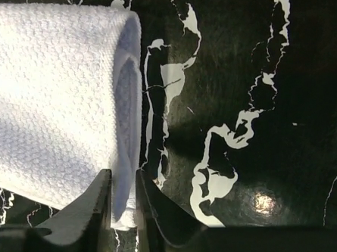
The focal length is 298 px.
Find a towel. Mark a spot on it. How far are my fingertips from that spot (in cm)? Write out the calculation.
Where the fingertips would meet: at (122, 177), depth ≈ 14.9 cm
Towel: at (10, 98), depth ≈ 17.4 cm
Ahead = object depth − fingertip depth = 17.4 − 14.9 = 2.5 cm
Right of the fingertips ≈ -6.7 cm
Down from the fingertips ≈ -4.3 cm
Straight-line distance = √(ahead² + right² + down²) = √(2.5² + (-6.7)² + (-4.3)²) = 8.3 cm
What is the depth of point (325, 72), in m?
0.124
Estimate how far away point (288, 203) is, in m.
0.146
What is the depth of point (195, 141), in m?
0.159
